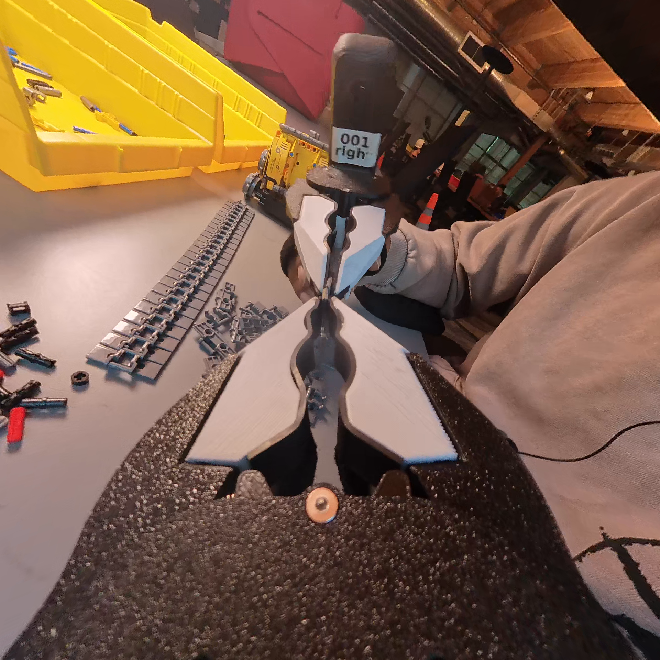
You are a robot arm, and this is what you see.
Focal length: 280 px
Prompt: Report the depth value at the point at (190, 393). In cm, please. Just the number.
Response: 8.2

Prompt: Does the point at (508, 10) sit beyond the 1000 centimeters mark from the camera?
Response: Nope.

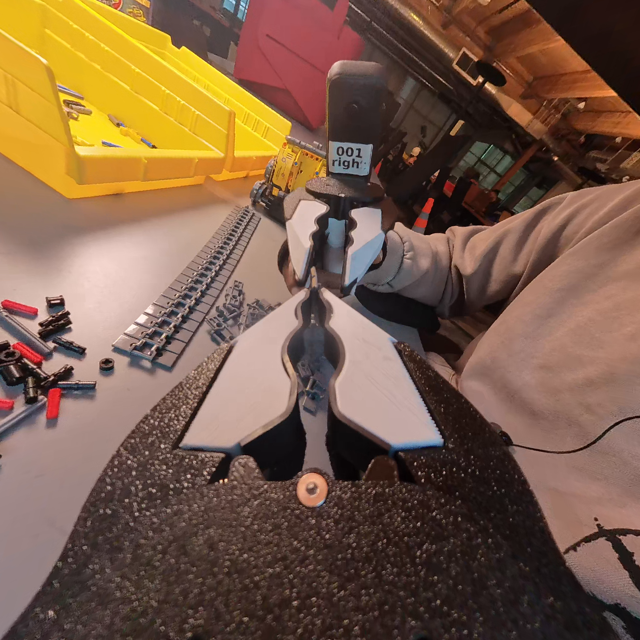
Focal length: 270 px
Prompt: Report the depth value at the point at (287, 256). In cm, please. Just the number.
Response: 24.0

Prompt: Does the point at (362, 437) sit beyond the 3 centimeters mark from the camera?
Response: Yep.

